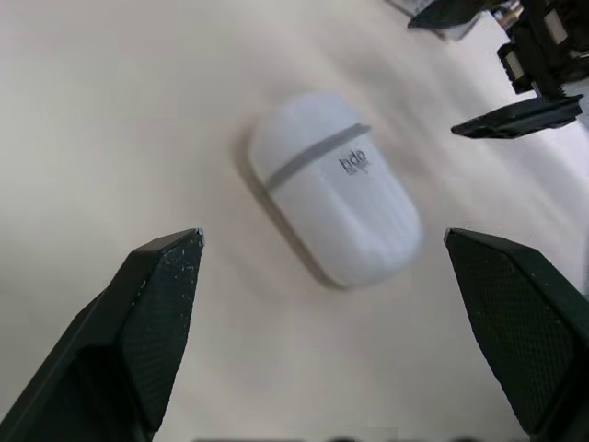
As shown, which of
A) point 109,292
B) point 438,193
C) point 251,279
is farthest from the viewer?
point 438,193

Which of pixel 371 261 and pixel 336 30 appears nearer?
pixel 371 261

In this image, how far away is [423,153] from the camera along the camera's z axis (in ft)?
0.974

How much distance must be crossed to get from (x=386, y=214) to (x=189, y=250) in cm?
13.1

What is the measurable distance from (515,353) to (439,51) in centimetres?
42.1

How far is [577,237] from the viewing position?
386 mm

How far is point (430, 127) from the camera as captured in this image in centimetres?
32.1

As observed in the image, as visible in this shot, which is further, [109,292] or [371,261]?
[371,261]

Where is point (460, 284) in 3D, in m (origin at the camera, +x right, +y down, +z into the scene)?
(0.044, 0.017, 0.095)

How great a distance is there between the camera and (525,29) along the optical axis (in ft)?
0.670

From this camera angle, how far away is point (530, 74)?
20.9 centimetres

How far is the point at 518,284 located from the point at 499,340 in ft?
0.045

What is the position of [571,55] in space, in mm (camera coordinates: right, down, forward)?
(146, -87, 188)

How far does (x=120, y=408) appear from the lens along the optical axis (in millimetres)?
62

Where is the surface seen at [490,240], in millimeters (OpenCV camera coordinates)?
(46, 5, 84)

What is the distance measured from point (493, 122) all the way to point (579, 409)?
203 mm

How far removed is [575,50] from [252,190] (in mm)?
184

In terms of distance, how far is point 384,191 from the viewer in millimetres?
199

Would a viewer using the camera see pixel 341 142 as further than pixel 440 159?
No

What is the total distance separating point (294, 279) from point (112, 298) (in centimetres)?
12.7

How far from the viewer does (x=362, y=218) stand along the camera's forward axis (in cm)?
19.0

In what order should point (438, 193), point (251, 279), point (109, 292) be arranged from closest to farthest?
point (109, 292) → point (251, 279) → point (438, 193)

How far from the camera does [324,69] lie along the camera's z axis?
281mm
